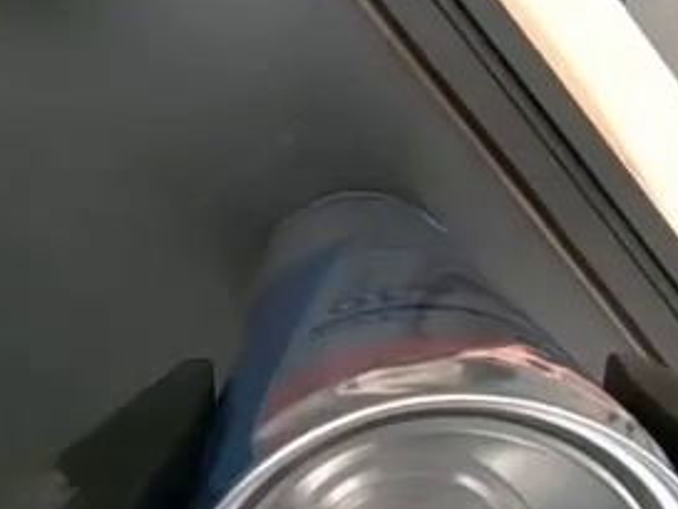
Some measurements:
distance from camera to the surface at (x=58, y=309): 20.0 cm.
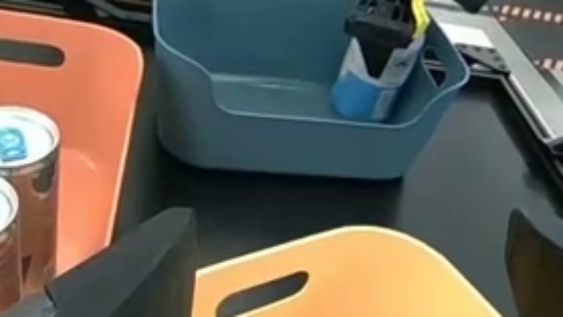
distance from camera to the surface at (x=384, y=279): 39.6 cm.
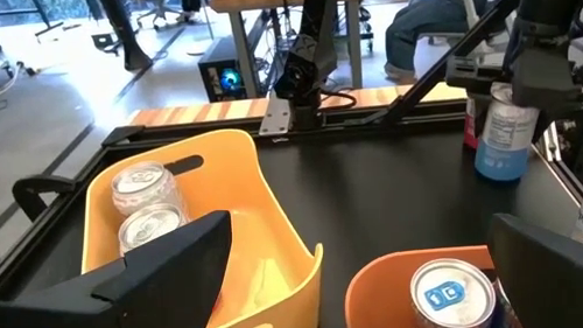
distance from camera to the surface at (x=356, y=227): 49.3 cm.
